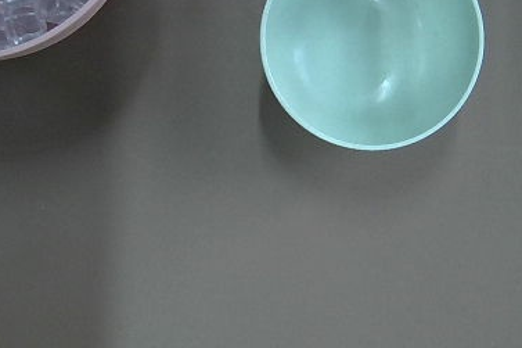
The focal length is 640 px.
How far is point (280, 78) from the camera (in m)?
0.404
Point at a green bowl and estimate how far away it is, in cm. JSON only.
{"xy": [370, 39], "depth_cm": 43.6}
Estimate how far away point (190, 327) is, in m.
0.438
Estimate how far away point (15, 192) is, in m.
0.440
